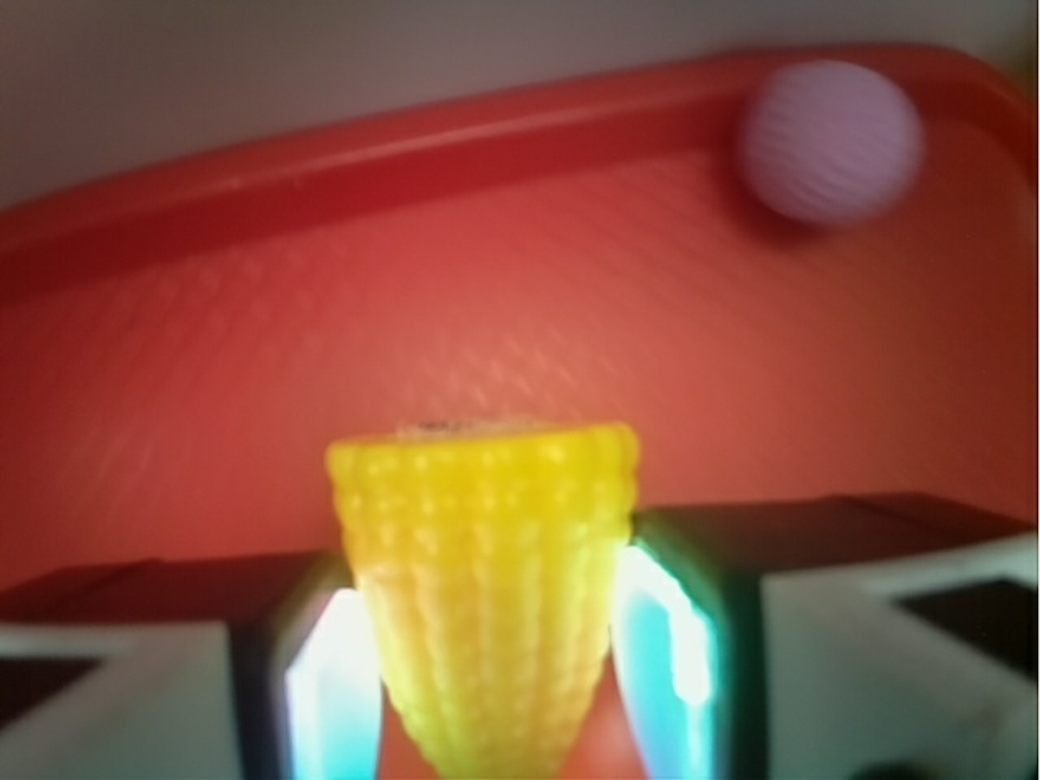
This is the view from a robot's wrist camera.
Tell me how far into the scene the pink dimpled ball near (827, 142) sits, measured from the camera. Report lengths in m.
0.121 meters.

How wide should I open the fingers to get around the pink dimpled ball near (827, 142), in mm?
44 millimeters.

